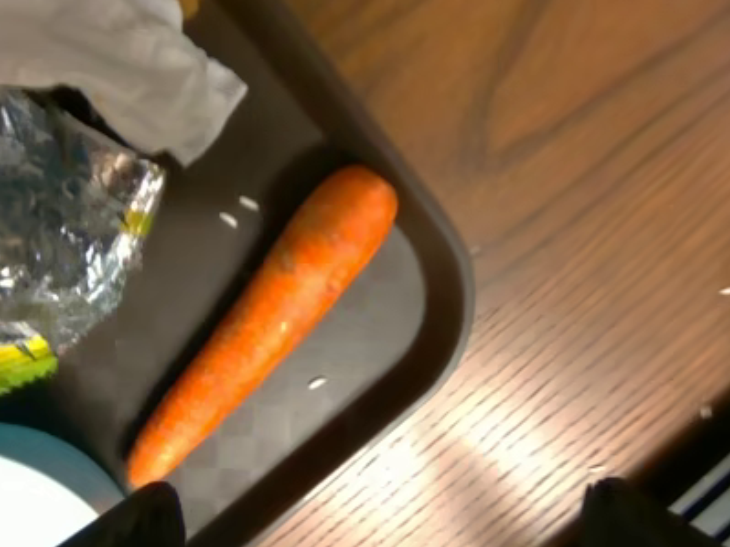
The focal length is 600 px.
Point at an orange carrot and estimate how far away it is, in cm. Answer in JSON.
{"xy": [341, 224], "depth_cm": 18.9}
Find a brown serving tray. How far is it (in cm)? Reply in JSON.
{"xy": [383, 348], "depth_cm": 22.6}
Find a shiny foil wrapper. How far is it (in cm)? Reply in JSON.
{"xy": [11, 257], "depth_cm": 17.3}
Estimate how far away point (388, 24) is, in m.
0.209
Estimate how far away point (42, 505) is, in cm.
17.8
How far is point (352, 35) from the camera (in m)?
0.208
